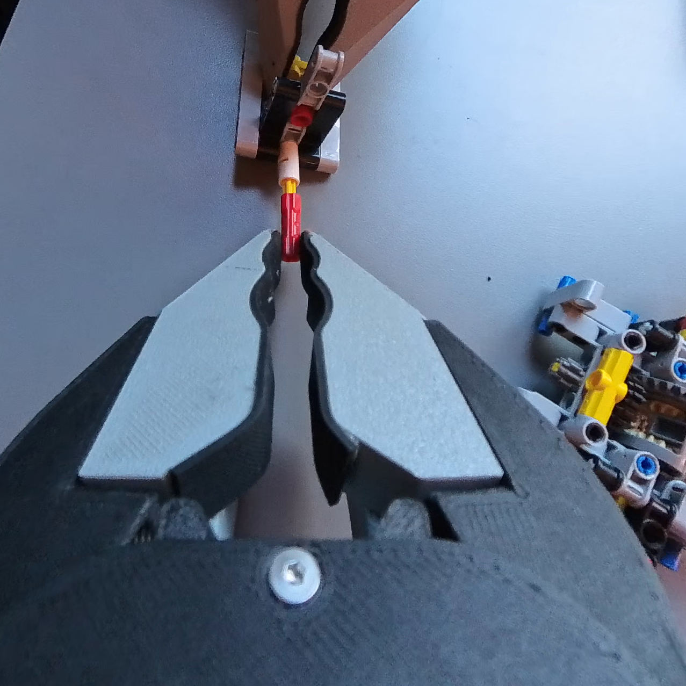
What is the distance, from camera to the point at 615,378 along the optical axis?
147mm

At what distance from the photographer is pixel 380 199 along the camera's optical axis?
0.549 ft

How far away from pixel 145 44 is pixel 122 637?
0.199 m

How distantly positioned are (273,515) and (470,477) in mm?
91

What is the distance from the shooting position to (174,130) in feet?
0.507

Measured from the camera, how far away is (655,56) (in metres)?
0.203

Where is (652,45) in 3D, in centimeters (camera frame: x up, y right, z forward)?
(14.3, 14.5, 20.4)

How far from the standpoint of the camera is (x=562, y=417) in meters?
0.152

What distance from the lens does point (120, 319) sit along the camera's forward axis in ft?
0.467

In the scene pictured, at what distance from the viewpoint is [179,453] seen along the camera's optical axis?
0.068 m

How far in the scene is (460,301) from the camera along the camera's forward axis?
0.550 ft

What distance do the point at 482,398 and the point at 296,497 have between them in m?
0.085

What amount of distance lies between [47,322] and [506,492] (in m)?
0.144

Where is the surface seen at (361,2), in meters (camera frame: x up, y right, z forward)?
(0.111, 0.006, 0.127)

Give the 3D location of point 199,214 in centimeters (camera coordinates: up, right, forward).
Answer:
(4.9, -5.5, 15.2)

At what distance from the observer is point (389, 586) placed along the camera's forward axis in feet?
0.180
